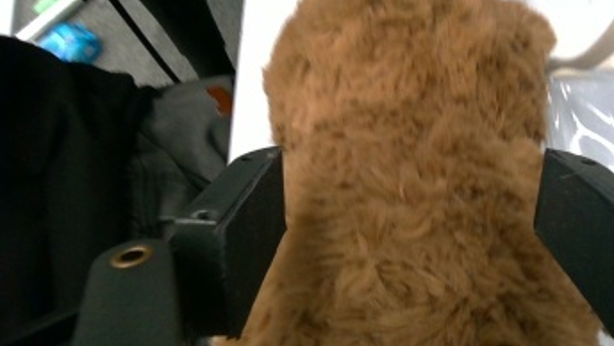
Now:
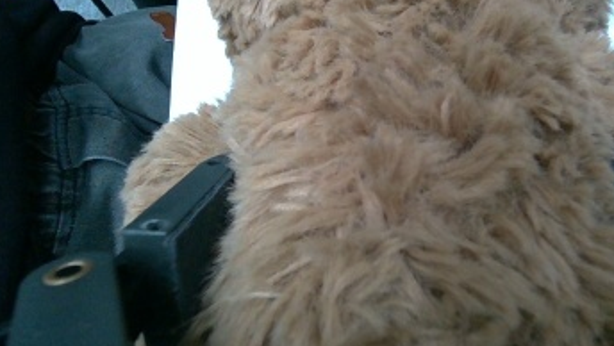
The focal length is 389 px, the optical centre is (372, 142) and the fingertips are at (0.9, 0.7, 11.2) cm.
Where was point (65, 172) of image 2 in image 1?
[142, 228]
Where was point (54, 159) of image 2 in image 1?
[136, 218]
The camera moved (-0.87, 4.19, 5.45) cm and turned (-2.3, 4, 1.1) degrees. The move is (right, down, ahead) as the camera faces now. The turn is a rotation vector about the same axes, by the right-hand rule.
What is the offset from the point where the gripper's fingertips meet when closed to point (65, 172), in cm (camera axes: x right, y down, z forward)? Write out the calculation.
Match in image 1: (142, 228)
Lens distortion: small
Corrected for the turn = (142, 228) rotated by (2.3, -4, -1.1) degrees = (108, 220)
Disparity in y = 220 - 172 = 48 px
Pixels from centre = 220 - 142 = 78 px
Depth = (focal length * move down - pixels from centre * move ahead) / disparity = (389 * 4.19 - 78 * 5.45) / 48 = (1629.91 - 425.1) / 48 = 1204.81 / 48 = 25.1 cm
Right of the camera ~ -20.1 cm
Down from the camera ~ 1.9 cm
Offset = (right, down, depth) - fingertips = (-20.1, 1.9, 25.1) - (0.9, 0.7, 11.2) = (-21.0, 1.2, 13.9) cm
Is that point where the fingertips would close? no
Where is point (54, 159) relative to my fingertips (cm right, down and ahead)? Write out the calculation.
Match in image 1: (136, 218)
Lens distortion: small
Corrected for the turn = (136, 218) rotated by (2.3, -4, -1.1) degrees = (101, 210)
Disparity in y = 210 - 159 = 51 px
Pixels from centre = 210 - 142 = 68 px
Depth = (focal length * move down - pixels from centre * move ahead) / disparity = (389 * 4.19 - 68 * 5.45) / 51 = (1629.91 - 370.6) / 51 = 1259.31 / 51 = 24.7 cm
Right of the camera ~ -20.4 cm
Down from the camera ~ 1.1 cm
Offset = (right, down, depth) - fingertips = (-20.4, 1.1, 24.7) - (0.9, 0.7, 11.2) = (-21.3, 0.4, 13.5) cm
Is that point where the fingertips would close? no
